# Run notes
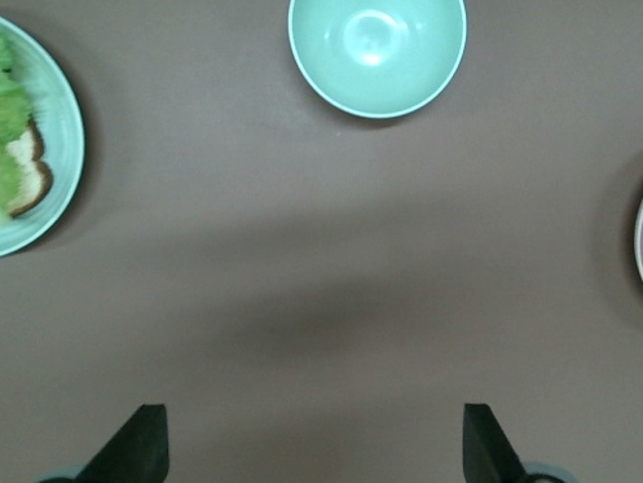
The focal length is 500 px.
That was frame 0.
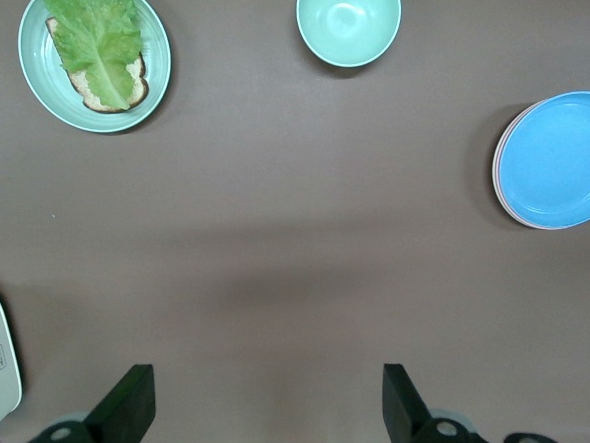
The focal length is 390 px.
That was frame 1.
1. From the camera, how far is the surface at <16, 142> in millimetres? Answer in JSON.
{"answer_mm": 560}
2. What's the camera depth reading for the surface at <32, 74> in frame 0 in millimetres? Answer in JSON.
{"answer_mm": 402}
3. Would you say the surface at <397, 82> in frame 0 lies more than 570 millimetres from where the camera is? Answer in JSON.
{"answer": false}
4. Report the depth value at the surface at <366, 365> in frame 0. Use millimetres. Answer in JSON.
{"answer_mm": 468}
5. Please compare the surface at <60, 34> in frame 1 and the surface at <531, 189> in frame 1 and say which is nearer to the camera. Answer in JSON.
{"answer": "surface at <60, 34> in frame 1"}
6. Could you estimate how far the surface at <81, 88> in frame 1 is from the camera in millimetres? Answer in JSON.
{"answer_mm": 529}
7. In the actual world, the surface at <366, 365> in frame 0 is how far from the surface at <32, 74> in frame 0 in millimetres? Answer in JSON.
{"answer_mm": 372}
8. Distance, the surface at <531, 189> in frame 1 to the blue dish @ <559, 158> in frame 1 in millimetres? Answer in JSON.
{"answer_mm": 61}
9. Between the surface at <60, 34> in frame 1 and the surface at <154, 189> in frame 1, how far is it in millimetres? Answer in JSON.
{"answer_mm": 234}
